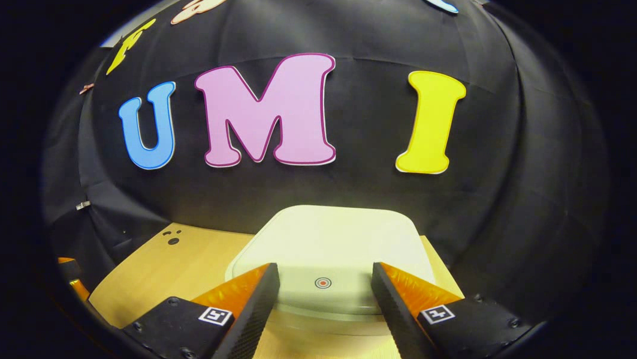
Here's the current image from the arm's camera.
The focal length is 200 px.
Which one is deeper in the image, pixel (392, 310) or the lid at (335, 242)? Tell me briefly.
The lid at (335, 242) is farther.
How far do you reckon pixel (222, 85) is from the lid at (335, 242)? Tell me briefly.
I'd say 44.6 cm.
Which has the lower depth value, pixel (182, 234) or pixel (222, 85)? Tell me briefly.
Pixel (222, 85), by the look of it.
